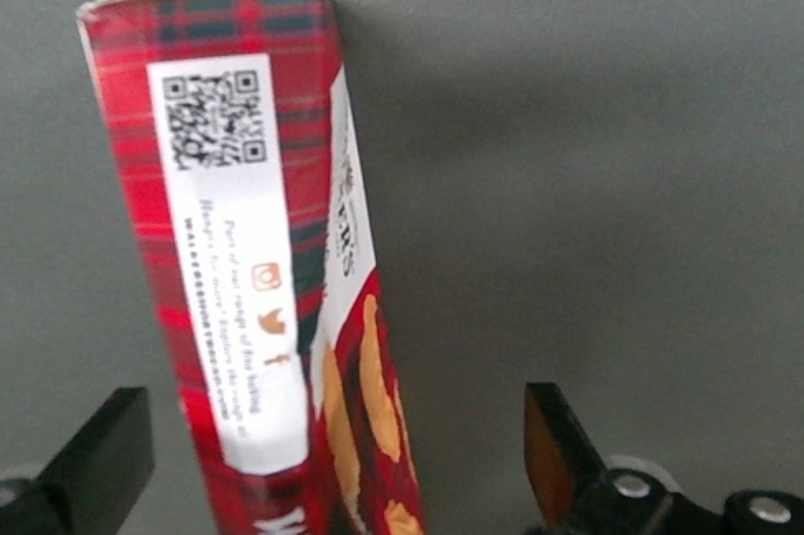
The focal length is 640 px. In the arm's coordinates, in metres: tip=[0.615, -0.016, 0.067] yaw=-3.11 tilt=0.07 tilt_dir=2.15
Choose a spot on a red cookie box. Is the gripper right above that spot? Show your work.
Red cookie box: at (262, 308)
Spot straight below the gripper: (333, 389)
Error right in the picture ≈ -0.009 m
Error up in the picture ≈ 0.044 m
Picture right, in the arm's axes = (cos(yaw), sin(yaw)) = (cos(-3.11), sin(-3.11)) = (-1.000, -0.032)
Picture up, in the arm's axes = (-sin(yaw), cos(yaw)) = (0.032, -1.000)
Move = error right × picture right + error up × picture up = -0.009 × (-1.000, -0.032) + 0.044 × (0.032, -1.000) = (0.010, -0.044) m
New position = tip + move = (0.615, -0.016) + (0.010, -0.044) = (0.625, -0.060) m
Length of the move = √(0.010² + (-0.044)²) = 0.045 m
Lined up (within 0.02 m)? 0.045 ≥ 0.02, so no
